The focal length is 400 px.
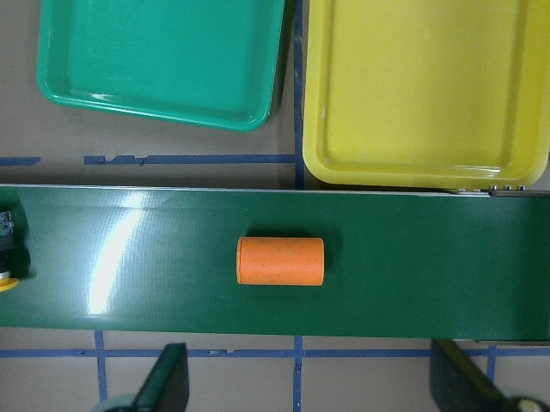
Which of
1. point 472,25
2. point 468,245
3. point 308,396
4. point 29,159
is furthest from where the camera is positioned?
point 308,396

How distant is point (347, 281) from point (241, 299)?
0.109 meters

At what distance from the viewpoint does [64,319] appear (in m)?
0.412

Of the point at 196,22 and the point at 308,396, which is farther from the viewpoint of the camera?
the point at 308,396

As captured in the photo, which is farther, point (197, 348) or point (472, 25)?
point (197, 348)

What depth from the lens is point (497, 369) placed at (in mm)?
488

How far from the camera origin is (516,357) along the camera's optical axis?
0.485m

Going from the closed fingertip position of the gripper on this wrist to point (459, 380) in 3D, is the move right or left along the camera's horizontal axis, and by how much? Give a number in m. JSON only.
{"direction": "right", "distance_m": 0.044}

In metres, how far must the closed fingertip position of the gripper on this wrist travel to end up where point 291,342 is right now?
0.342

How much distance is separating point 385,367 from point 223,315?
221mm

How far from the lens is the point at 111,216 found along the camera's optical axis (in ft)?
1.306

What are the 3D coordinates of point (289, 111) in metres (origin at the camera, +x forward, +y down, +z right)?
(0.451, -0.107, 0.014)

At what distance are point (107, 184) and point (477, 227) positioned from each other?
1.326ft

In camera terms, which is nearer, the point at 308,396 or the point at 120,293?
the point at 120,293

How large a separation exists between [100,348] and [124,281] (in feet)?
0.479

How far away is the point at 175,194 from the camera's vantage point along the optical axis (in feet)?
1.295

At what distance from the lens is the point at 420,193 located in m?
0.393

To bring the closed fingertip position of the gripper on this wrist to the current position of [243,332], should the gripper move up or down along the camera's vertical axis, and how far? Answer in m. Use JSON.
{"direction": "down", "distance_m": 0.073}

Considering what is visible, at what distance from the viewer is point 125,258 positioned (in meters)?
0.404

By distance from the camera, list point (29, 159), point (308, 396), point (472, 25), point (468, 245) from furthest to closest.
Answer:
point (308, 396)
point (29, 159)
point (472, 25)
point (468, 245)

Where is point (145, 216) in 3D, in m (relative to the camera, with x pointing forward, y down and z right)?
(0.398, 0.011, -0.130)

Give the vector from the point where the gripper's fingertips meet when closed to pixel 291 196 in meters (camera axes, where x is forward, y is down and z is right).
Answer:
(0.234, -0.067, 0.003)

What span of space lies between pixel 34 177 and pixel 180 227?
20.7 centimetres

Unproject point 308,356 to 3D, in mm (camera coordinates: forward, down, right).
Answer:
(488, 184, 39)

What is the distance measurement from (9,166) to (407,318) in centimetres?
47.8

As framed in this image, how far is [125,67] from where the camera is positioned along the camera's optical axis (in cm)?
44.5

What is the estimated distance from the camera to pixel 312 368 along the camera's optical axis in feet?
1.609
